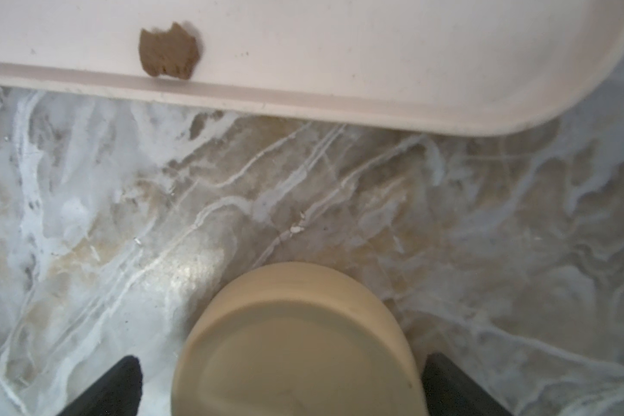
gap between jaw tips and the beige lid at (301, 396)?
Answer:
0.9 cm
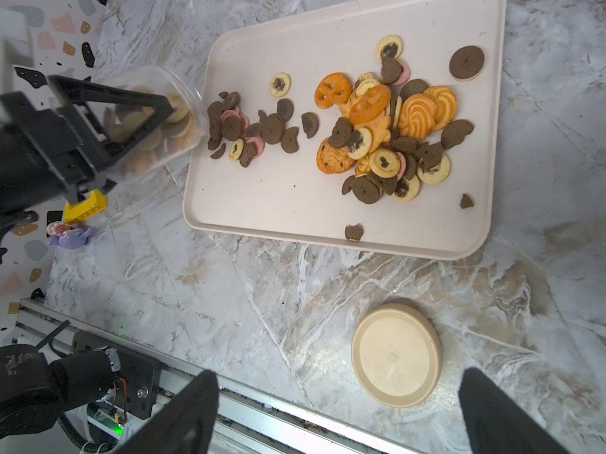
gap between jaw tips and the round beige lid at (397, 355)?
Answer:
17.1 cm
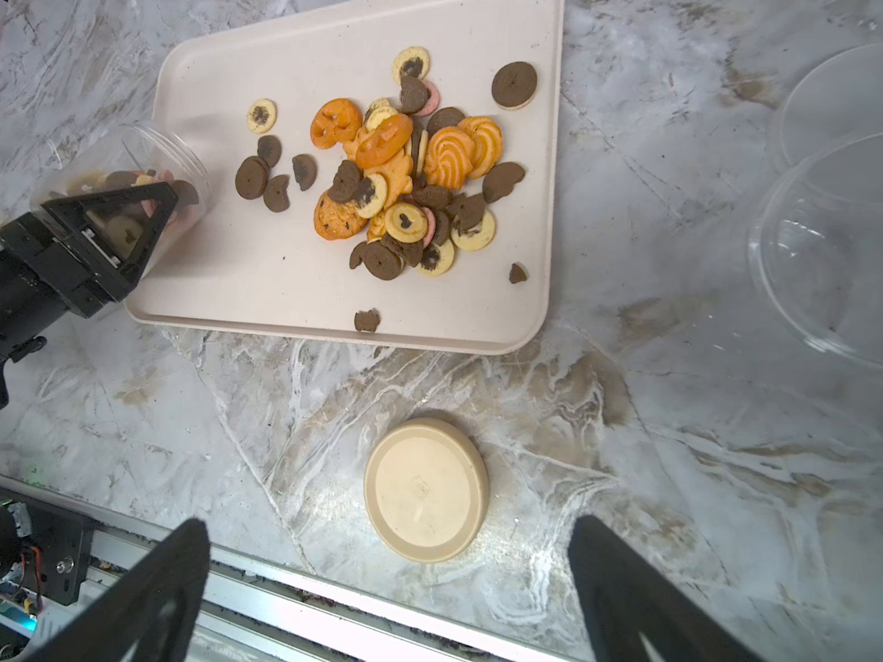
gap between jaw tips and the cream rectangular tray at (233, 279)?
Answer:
29.2 cm
